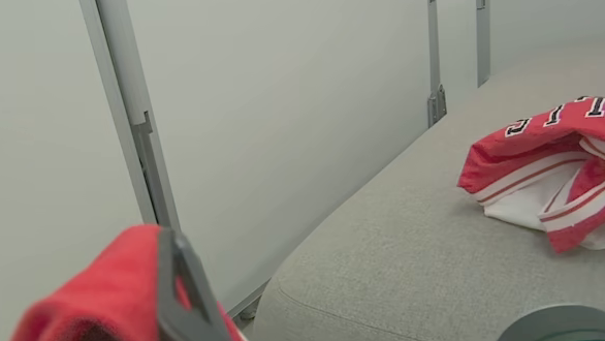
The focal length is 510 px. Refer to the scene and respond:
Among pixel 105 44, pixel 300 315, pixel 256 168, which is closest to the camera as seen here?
pixel 300 315

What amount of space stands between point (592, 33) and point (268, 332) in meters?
1.236

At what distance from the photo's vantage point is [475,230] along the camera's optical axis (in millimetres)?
565

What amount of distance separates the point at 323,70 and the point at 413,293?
28.98 inches

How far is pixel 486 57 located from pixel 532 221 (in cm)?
123.0

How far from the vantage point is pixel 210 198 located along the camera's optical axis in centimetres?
87.7

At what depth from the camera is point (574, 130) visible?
0.491 meters

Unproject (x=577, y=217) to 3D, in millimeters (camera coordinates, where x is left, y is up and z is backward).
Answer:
(-226, -41, -489)

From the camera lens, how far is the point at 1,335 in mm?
547

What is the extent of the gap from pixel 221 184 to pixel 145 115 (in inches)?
8.48

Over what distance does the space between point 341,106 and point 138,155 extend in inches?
24.01

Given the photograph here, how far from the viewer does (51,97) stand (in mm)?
596

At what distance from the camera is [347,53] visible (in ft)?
4.052

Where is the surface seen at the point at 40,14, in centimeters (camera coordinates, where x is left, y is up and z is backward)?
(31.4, 19.5, -57.8)

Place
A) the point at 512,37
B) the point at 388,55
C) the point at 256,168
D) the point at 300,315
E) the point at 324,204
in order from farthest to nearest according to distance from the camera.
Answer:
1. the point at 512,37
2. the point at 388,55
3. the point at 324,204
4. the point at 256,168
5. the point at 300,315

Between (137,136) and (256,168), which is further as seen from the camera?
(256,168)

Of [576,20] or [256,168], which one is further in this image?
[576,20]

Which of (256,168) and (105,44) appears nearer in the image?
(105,44)

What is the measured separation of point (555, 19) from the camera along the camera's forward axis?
1.490 m

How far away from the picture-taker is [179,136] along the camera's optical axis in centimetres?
79.7

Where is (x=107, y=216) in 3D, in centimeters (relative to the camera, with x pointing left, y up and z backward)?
(27.3, -6.4, -68.5)

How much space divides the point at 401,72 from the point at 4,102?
1141 mm

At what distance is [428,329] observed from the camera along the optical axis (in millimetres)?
469
